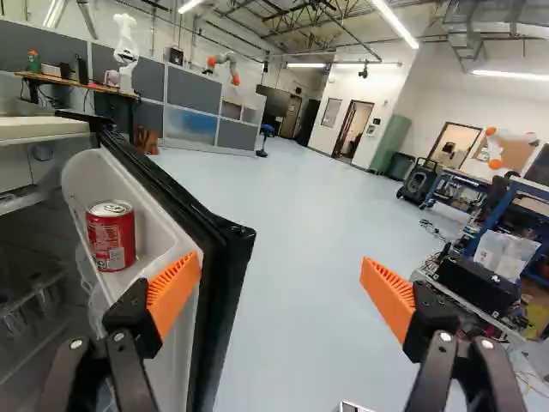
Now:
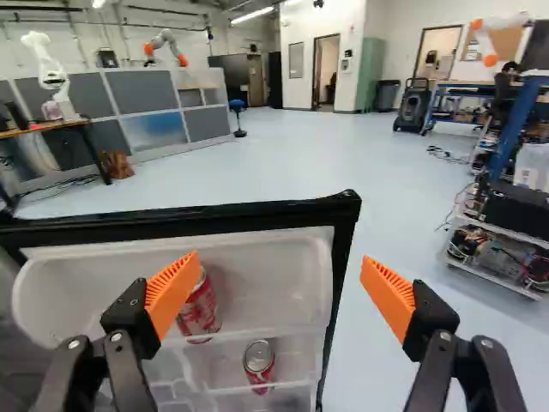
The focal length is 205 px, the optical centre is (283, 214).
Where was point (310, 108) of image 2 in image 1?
[331, 155]
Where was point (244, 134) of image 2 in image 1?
[265, 155]
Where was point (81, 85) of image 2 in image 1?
[145, 68]
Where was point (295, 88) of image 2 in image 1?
[323, 134]
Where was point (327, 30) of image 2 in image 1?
[364, 97]
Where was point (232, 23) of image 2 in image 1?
[288, 66]
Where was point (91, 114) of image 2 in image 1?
[143, 93]
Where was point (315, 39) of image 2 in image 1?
[352, 101]
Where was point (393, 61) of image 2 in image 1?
[413, 140]
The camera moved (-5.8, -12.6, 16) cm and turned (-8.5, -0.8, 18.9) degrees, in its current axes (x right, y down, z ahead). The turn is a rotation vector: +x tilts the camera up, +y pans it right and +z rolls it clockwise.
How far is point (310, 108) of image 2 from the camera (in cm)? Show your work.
Match in image 1: (331, 155)
Lens distortion: small
Without the rotation = (331, 155) rotated by (8.5, 0.8, -18.9) degrees = (309, 107)
Shift in x = 309 - 310 = -1 px, too small to triangulate
Depth ≈ 703.1 cm
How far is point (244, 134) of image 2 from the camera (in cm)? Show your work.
Match in image 1: (265, 155)
Lens distortion: small
Without the rotation = (265, 155) rotated by (8.5, 0.8, -18.9) degrees = (243, 130)
Shift in y = 130 - 134 = -4 px, too small to triangulate
Depth ≈ 438.5 cm
